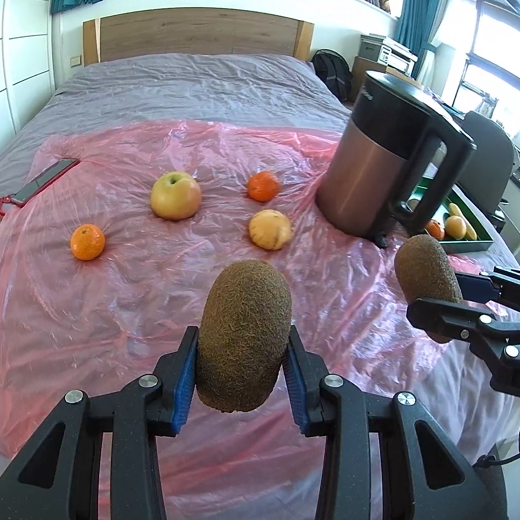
Given the pink plastic sheet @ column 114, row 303 and the phone, the farther one from the lens is the phone.
The physical width of the brown kiwi comes out to 38 millimetres.
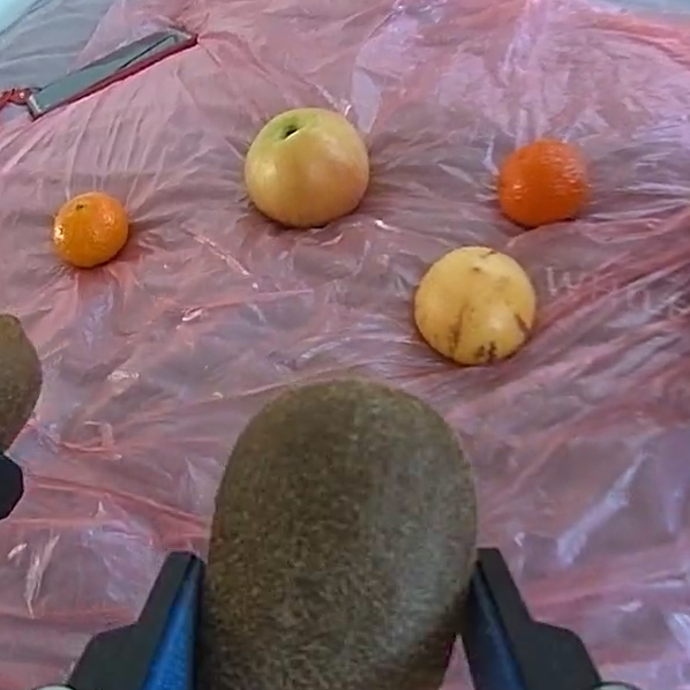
Given the apple and the yellow fruit, the farther one from the lens is the apple.
The physical width of the apple comes out to 68 millimetres.
